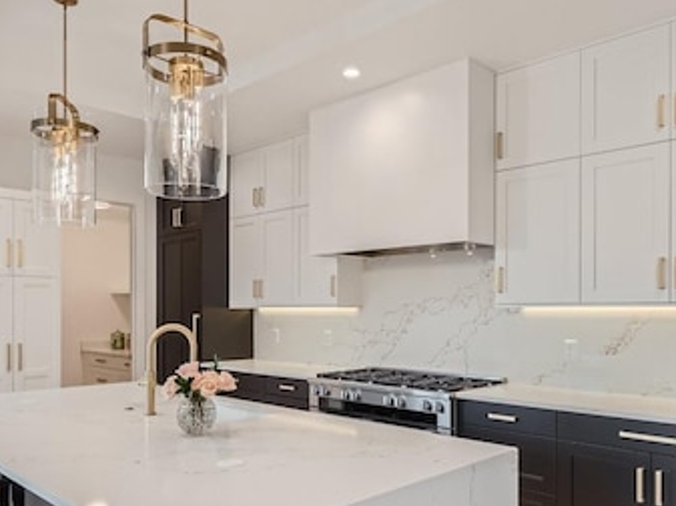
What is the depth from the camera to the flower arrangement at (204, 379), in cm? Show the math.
Edge pixels: (165, 380), (236, 389)
Actual size across the line of sight ≈ 26.1 cm
Size in pixels = √((236 − 165)² + (389 − 380)²) = 72 px
Focal length ≈ 640 px
Distance from the camera = focal length × actual size ÷ size in pixels = 640 × 26.1 ÷ 72 = 232.0 cm
